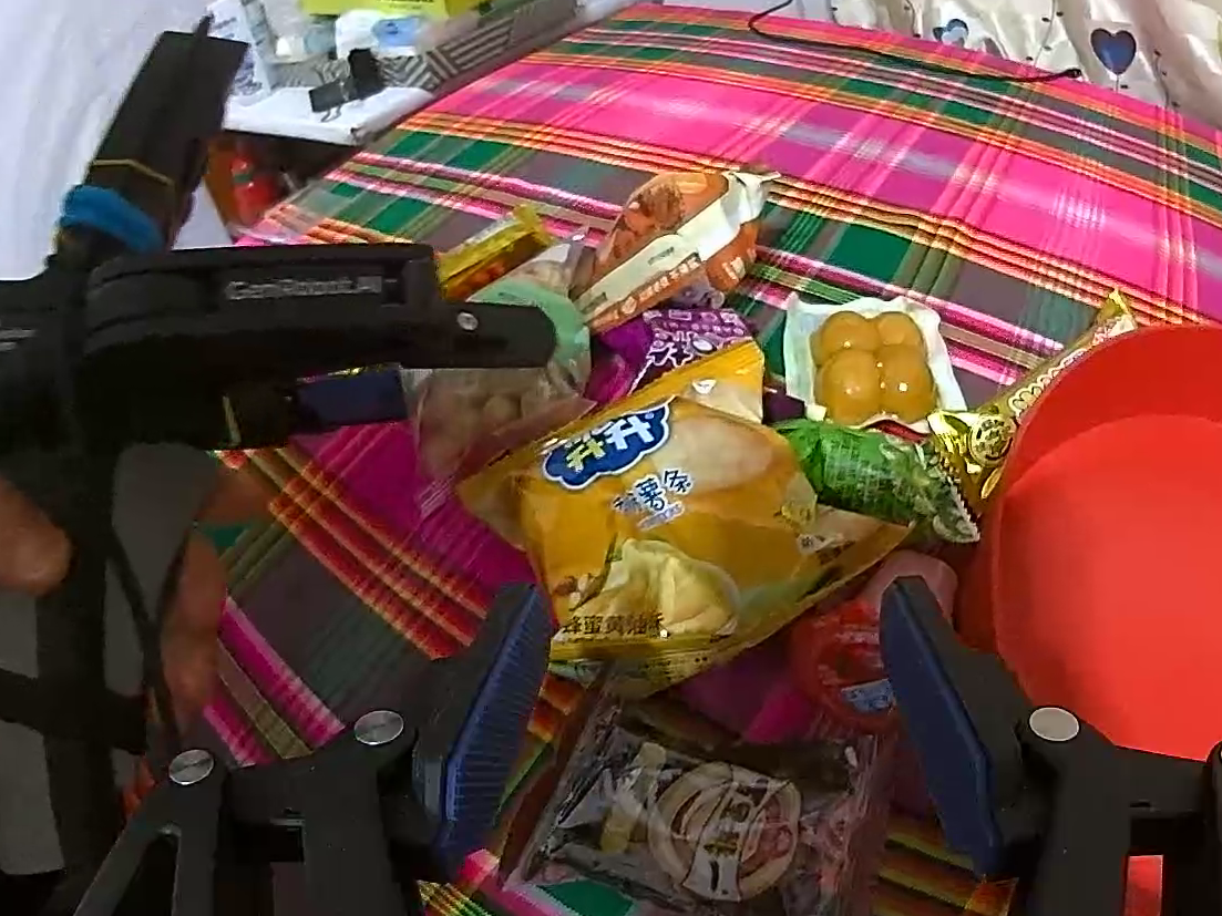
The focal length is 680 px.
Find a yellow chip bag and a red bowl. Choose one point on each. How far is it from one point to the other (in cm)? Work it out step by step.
Yellow chip bag: pixel (673, 527), depth ≈ 16.7 cm
Red bowl: pixel (1221, 547), depth ≈ 18.8 cm
Offset in the image plane ≈ 19.0 cm
Depth offset = 18.8 - 16.7 = 2.1 cm
Distance = √(offset in the image plane² + depth offset²) = √(19.0² + 2.1²) = 19.1 cm
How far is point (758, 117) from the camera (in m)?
0.42
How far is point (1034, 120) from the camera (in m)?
0.43
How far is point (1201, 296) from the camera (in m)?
0.29
